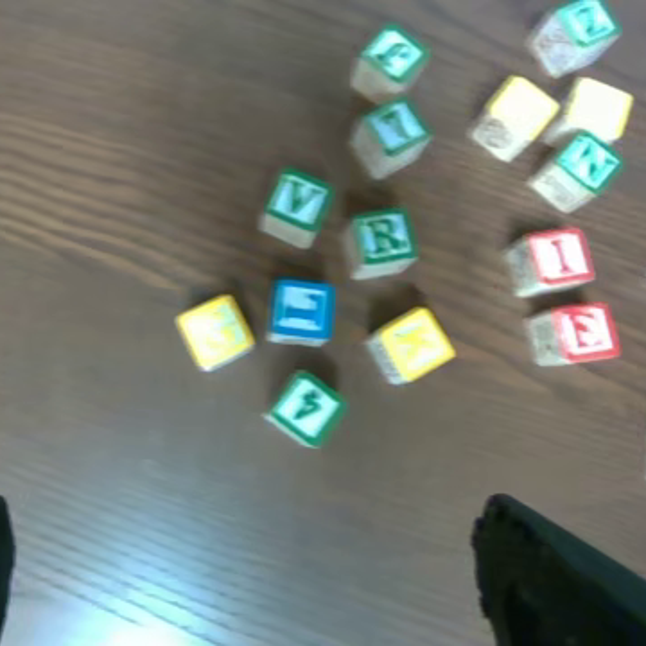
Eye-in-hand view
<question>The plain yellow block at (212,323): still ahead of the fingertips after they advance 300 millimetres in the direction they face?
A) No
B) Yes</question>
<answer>A</answer>
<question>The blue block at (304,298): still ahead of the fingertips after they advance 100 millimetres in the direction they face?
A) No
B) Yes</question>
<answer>B</answer>
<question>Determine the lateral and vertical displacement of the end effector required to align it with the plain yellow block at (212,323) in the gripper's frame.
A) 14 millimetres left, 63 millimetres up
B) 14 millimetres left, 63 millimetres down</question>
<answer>B</answer>
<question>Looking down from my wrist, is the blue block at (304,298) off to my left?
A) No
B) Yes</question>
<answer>A</answer>
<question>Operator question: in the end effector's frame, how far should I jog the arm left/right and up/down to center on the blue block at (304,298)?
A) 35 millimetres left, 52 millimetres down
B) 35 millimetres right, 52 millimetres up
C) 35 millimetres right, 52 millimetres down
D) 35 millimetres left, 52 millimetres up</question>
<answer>C</answer>
